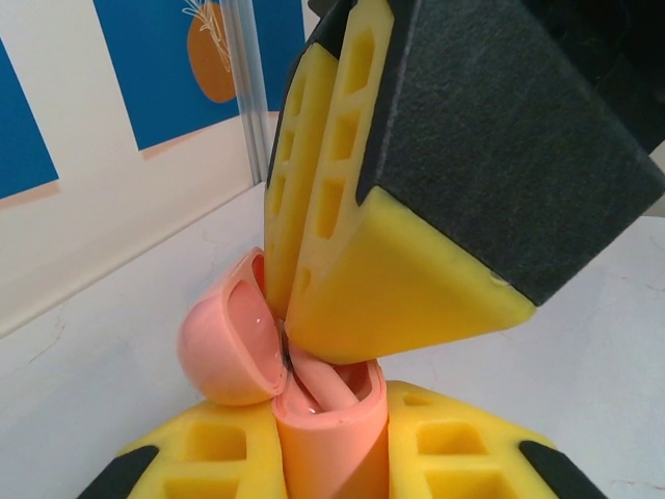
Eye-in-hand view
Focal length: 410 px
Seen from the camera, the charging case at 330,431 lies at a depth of 0.07 metres.
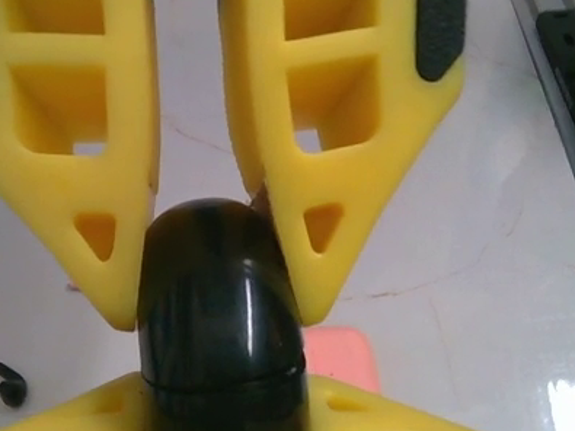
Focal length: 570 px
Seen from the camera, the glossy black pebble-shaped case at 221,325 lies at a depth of 0.06 metres.
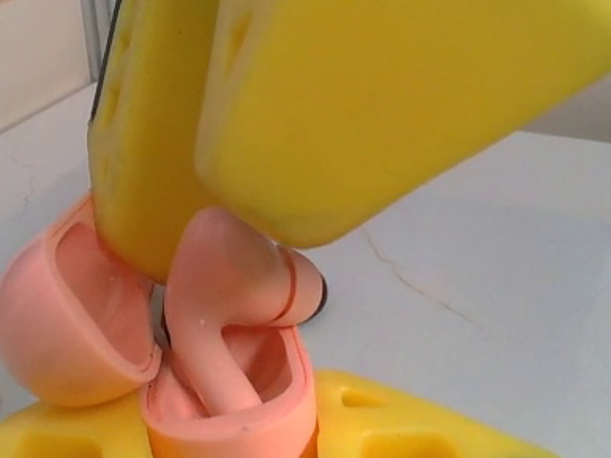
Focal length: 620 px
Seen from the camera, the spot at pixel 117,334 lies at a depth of 0.08 metres.
